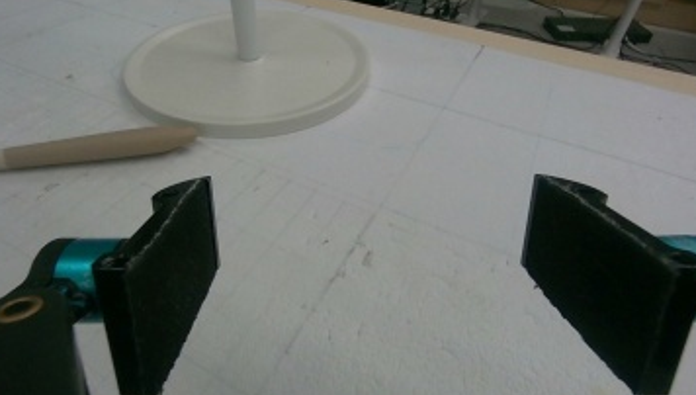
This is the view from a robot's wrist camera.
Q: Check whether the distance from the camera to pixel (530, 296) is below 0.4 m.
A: Yes
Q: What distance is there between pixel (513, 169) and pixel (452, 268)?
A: About 0.099 m
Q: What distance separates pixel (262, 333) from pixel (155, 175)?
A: About 0.134 m
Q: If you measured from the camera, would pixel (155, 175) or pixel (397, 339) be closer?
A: Pixel (397, 339)
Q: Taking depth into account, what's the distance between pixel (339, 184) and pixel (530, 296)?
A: About 0.123 m
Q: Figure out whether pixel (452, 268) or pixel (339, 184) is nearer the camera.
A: Pixel (452, 268)
